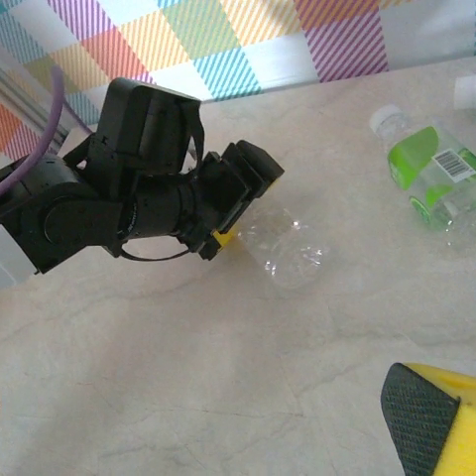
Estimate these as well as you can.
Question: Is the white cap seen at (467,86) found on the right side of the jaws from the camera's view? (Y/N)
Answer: Y

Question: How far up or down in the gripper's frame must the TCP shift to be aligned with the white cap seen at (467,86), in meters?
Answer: 0.041 m up

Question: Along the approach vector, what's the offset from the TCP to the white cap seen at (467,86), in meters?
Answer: 0.329 m

